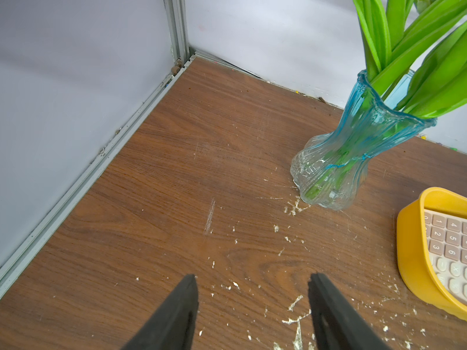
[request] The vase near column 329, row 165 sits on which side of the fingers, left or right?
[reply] right
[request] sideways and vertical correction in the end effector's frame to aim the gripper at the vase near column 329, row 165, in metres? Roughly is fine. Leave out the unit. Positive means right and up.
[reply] 0.11, -0.03
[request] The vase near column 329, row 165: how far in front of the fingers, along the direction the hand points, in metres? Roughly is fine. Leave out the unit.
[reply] 0.18
